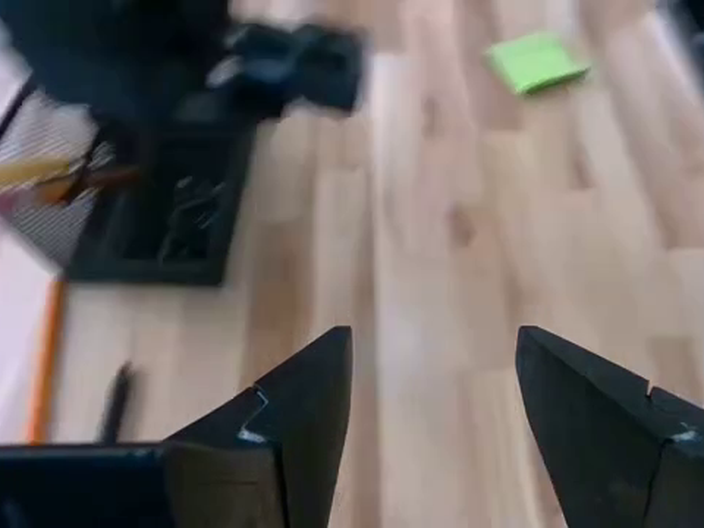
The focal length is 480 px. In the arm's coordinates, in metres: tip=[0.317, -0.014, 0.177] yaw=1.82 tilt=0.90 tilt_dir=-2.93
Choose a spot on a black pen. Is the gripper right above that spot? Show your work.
Black pen: pixel (115, 399)
Going straight down, the gripper lands at: (404, 476)
Gap right in the picture ~ -0.176 m
Gap up in the picture ~ 0.041 m
Picture right, in the arm's axes = (cos(yaw), sin(yaw)) = (cos(1.82), sin(1.82)) = (-0.247, 0.969)
Picture up, in the arm's axes = (-sin(yaw), cos(yaw)) = (-0.969, -0.247)
Move = gap right * picture right + gap up * picture up = -0.176 * (-0.247, 0.969) + 0.041 * (-0.969, -0.247) = (0.004, -0.181) m
New position = tip + move = (0.317, -0.014) + (0.004, -0.181) = (0.321, -0.195) m
Distance to move = sqrt(0.004**2 + (-0.181)**2) = 0.181 m
Lined up (within 0.02 m)? 0.181 >= 0.02, so no
